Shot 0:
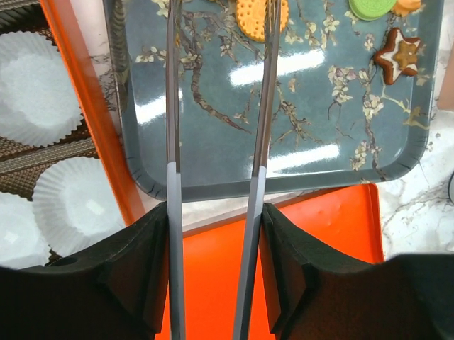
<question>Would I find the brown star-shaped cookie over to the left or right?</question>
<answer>right</answer>
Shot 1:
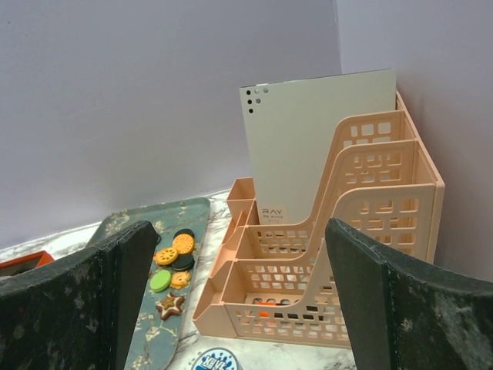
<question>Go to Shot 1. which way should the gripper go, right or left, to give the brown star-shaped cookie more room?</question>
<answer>right</answer>
